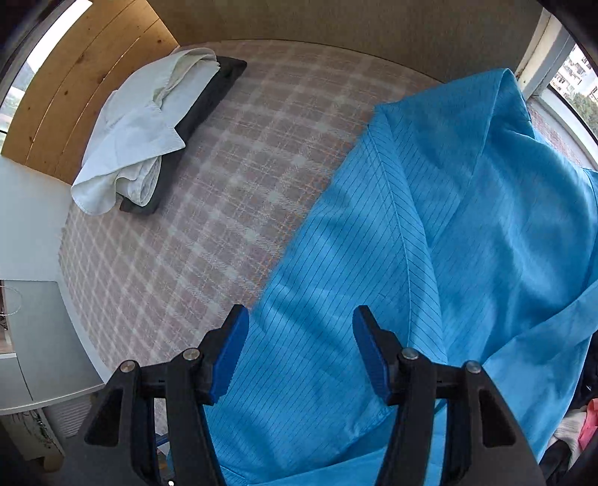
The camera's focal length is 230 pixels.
Query: Between the spot at (251, 409) and the spot at (384, 416), what's the distance (mm)? No need to be exact.
Result: 121 mm.
Query: From this vantage point, how far off is the spot at (339, 264) (mm)? No need to be exact.
Result: 171 mm.
Query: For the spot at (386, 375) and the spot at (251, 409), whose distance to the camera is larger?
Result: The spot at (251, 409).
